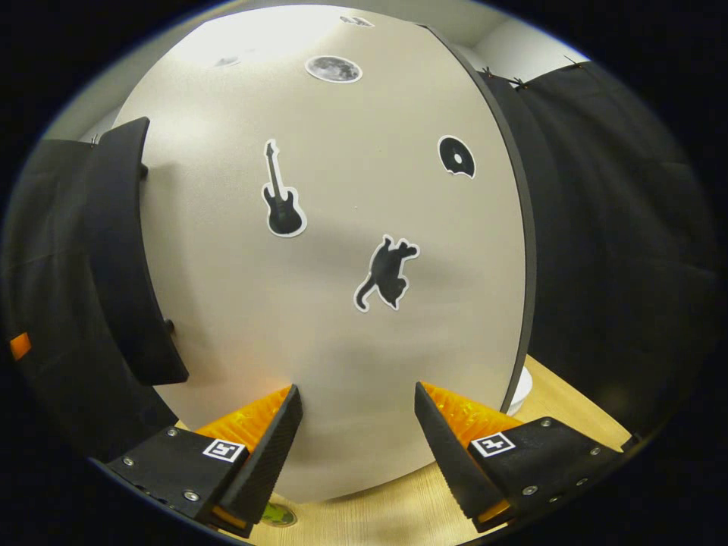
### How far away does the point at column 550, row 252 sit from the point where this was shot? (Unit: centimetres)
75

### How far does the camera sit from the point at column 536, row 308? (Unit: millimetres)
833

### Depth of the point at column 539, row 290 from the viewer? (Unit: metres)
0.82

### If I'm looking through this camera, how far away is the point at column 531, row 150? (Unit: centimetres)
71

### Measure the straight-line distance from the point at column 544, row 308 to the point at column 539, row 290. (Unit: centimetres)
9

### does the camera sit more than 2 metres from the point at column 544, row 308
Nope.

